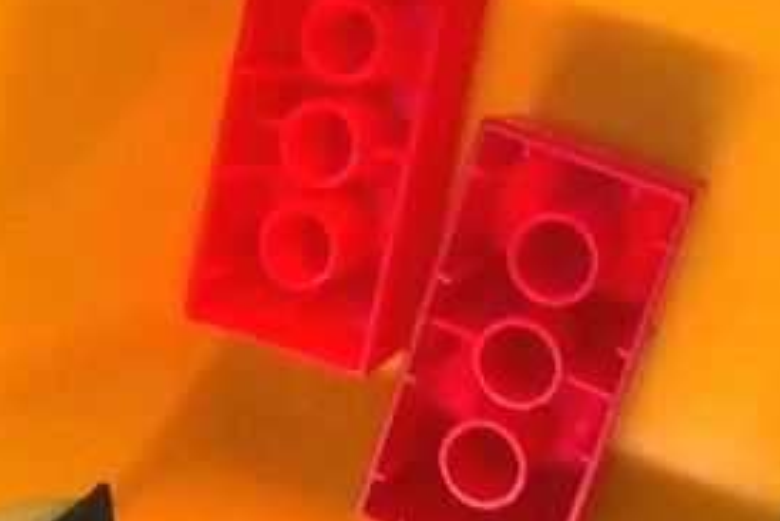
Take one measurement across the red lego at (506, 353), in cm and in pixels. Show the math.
Real span ≈ 3.0 cm
Edges: (420, 324), (622, 393)
Apparent span = √((622 - 420)² + (393 - 324)²) = 213 px
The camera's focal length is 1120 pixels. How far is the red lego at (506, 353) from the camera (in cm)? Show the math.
Distance = focal length · real span / apparent span = 1120 · 3.0 / 213 = 15.8 cm
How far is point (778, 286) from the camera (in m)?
0.169
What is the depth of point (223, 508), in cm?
18.3
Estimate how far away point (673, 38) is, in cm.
17.2
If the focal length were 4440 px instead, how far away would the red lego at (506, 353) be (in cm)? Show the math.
Distance = focal length · real span / apparent span = 4440 · 3.0 / 213 = 62.5 cm
